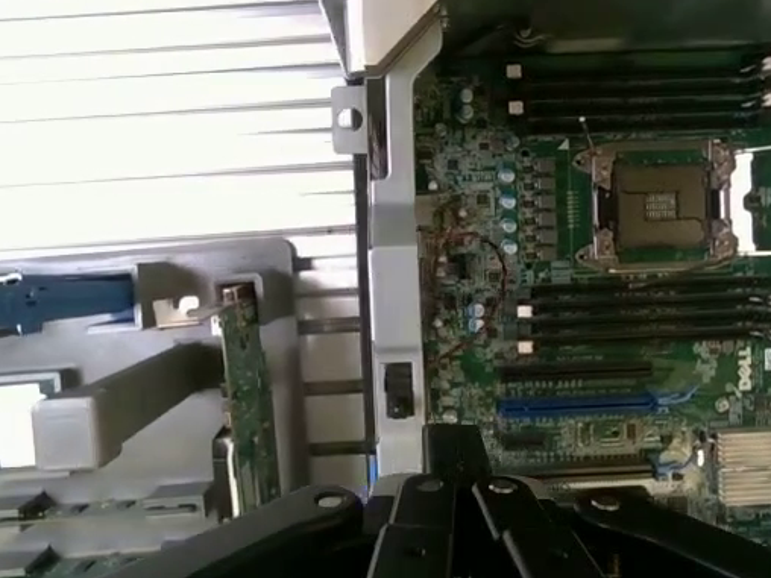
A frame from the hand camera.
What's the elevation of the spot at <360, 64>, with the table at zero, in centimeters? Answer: 15.9
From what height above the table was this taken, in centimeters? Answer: 37.1
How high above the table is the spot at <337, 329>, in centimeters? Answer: 0.0
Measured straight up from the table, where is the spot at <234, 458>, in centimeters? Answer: 7.8
